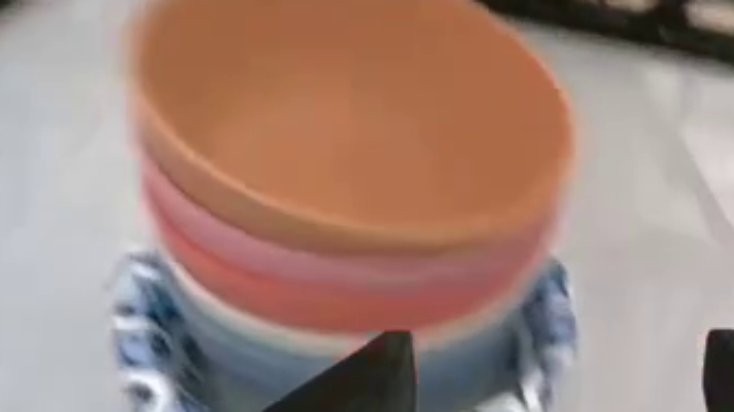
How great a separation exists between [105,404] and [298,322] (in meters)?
0.131

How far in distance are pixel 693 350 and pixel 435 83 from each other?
0.709 feet

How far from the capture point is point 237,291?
8.68 inches

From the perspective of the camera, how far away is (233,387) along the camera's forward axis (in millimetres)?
251

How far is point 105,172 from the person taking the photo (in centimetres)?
43.8

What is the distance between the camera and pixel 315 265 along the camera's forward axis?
0.667 ft

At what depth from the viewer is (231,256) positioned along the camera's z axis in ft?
0.704

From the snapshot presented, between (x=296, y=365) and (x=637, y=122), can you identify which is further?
(x=637, y=122)

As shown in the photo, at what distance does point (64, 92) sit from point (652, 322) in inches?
15.81

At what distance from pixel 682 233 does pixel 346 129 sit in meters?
0.287

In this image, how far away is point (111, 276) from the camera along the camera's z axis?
36.8 centimetres

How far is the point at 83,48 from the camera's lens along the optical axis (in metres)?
0.555

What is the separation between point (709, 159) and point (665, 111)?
0.071 metres

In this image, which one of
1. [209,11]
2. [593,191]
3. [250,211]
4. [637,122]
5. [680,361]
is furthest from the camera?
[637,122]

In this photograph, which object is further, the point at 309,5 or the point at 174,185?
the point at 309,5

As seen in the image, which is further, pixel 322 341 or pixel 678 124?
pixel 678 124

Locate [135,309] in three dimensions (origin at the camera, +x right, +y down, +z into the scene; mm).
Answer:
(-85, 39, 280)

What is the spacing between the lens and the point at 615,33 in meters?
0.676

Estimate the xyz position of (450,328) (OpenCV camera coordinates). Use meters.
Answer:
(0.027, 0.040, 0.226)

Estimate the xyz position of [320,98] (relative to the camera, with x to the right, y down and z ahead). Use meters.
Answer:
(-0.017, -0.041, 0.279)

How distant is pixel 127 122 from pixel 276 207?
32.0cm

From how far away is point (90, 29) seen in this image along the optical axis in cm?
58.0

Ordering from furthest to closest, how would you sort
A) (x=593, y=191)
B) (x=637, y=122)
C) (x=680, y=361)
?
(x=637, y=122), (x=593, y=191), (x=680, y=361)
